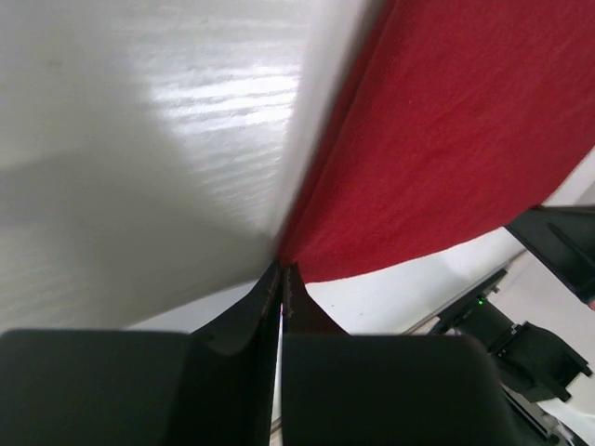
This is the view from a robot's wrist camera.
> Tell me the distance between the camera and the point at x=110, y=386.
3.1 centimetres
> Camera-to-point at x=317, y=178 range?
12.7 centimetres
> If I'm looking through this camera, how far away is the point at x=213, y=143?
9.1 centimetres
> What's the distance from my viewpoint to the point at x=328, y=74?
9.9 centimetres
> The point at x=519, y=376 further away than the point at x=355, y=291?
Yes
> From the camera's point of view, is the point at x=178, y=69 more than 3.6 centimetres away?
Yes
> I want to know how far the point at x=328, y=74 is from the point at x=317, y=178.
3.7 centimetres
